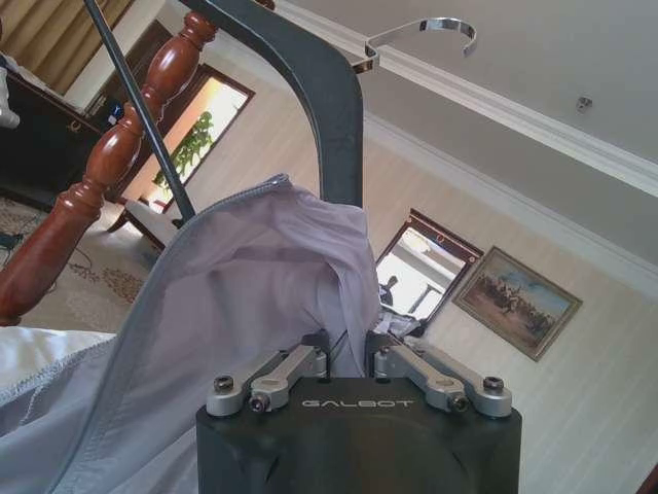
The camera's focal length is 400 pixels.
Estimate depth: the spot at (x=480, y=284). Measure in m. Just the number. 3.48
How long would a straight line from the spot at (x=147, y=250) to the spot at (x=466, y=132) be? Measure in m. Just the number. 3.27
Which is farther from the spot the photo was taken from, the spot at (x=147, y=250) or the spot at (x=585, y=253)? spot at (x=147, y=250)
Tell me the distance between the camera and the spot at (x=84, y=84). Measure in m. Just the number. 4.48
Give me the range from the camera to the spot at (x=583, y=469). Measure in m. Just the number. 2.97
